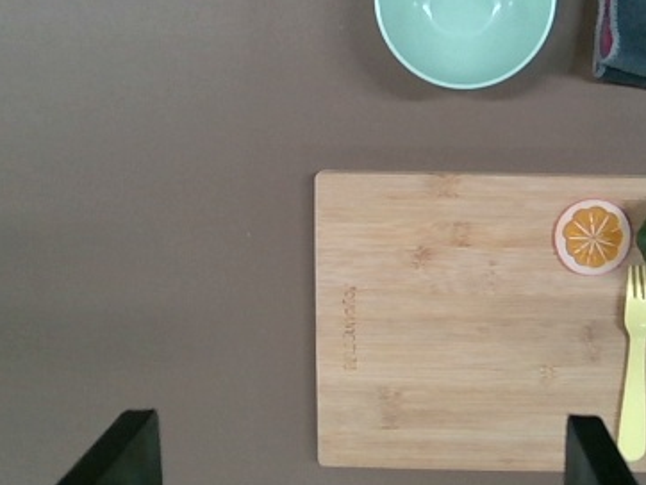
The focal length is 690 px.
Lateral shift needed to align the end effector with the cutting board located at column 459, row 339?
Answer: Right: 4.9 cm
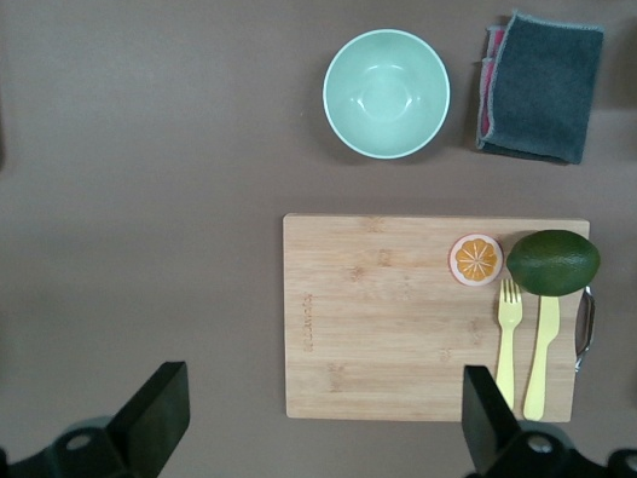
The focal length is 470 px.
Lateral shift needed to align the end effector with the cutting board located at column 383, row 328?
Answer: Right: 4.0 cm
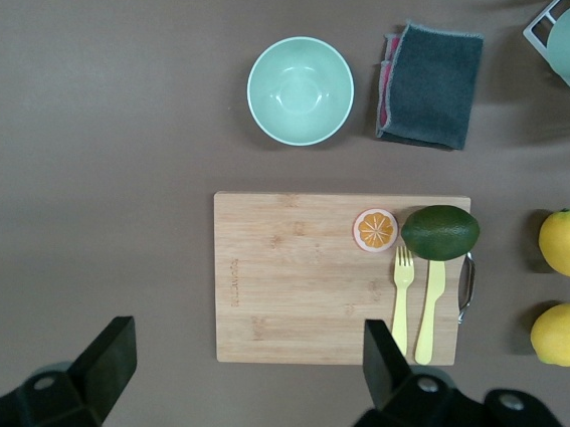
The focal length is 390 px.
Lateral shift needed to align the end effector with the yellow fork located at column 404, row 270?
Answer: Right: 17.7 cm
